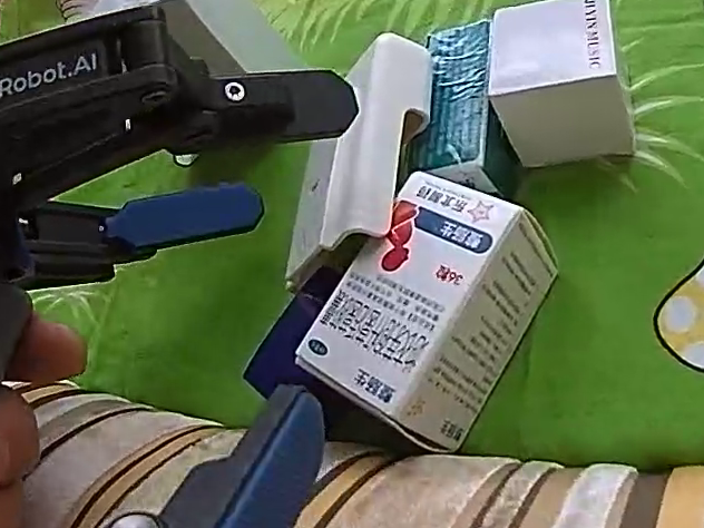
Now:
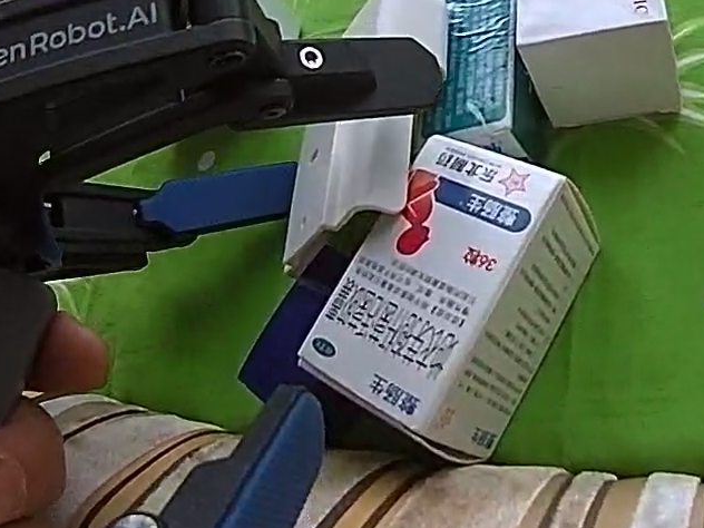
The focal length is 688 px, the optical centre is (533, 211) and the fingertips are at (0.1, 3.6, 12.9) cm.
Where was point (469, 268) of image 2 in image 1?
[440, 283]
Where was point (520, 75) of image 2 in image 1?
[492, 121]
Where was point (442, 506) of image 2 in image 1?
[408, 482]
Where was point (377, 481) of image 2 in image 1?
[354, 464]
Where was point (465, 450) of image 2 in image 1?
[435, 440]
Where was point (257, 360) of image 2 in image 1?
[260, 362]
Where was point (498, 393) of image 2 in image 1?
[465, 392]
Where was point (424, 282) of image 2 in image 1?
[403, 294]
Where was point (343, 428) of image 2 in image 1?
[335, 423]
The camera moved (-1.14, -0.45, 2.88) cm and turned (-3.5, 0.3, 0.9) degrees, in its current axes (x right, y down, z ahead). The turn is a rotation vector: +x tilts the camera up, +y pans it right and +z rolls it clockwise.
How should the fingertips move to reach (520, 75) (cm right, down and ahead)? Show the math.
In image 1: (492, 121)
Lens distortion: small
Without the rotation = (492, 121) rotated by (3.5, -0.3, -0.9) degrees = (486, 79)
Disparity in x = 486 - 520 = -34 px
Pixels from centre = 486 - 533 = -47 px
Depth = (focal length × move right - pixels from centre × move ahead) / disparity = (688 × (-1.14) - (-47) × 2.88) / (-34) = (-784.32 - (-135.36)) / (-34) = -648.96 / (-34) = 19.1 cm
Right of the camera = (x - centre x) × depth / focal length = (520 - 533) × 19.1 / 688 = -0.4 cm
Down from the camera = (y - centre y) × depth / focal length = (75 - 211) × 19.1 / 688 = -3.8 cm
Offset = (right, down, depth) - fingertips = (-0.4, -3.8, 19.1) - (0.1, 3.6, 12.9) = (-0.5, -7.4, 6.2) cm
Between the fingers? no
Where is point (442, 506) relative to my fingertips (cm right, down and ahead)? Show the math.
In image 1: (408, 482)
Lens distortion: large, but it mostly cancels out here
Without the rotation = (408, 482) rotated by (3.5, -0.3, -0.9) degrees = (411, 437)
Disparity in y = 437 - 506 = -69 px
Pixels from centre = 437 - 211 = 226 px
Depth = (focal length × move down - pixels from centre × move ahead) / disparity = (688 × (-0.45) - 226 × 2.88) / (-69) = (-309.6 - 650.88) / (-69) = -960.48 / (-69) = 13.9 cm
Right of the camera ≈ -2.0 cm
Down from the camera ≈ 6.4 cm
Offset = (right, down, depth) - fingertips = (-2.0, 6.4, 13.9) - (0.1, 3.6, 12.9) = (-2.1, 2.8, 1.0) cm
Between the fingers? no
